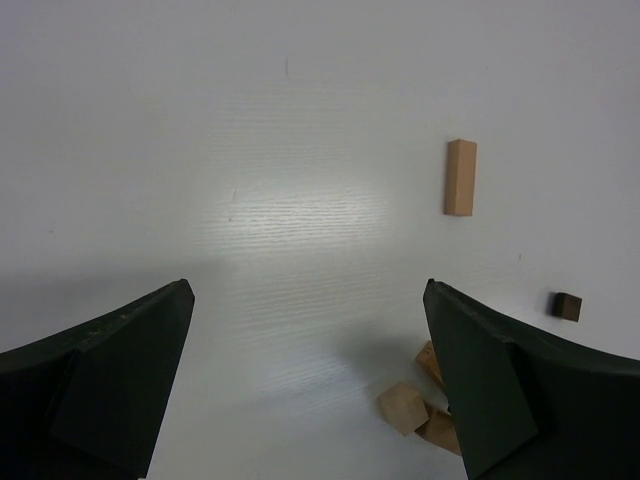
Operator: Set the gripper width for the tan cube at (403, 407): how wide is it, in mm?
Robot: About 38 mm, judging by the image.
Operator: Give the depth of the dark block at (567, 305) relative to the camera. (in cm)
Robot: The camera is 45.7 cm from the dark block at (567, 305).
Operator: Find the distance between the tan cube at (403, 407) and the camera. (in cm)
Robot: It's roughly 34.5 cm from the lens.
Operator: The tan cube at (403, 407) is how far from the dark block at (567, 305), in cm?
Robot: Straight line: 25.4 cm.
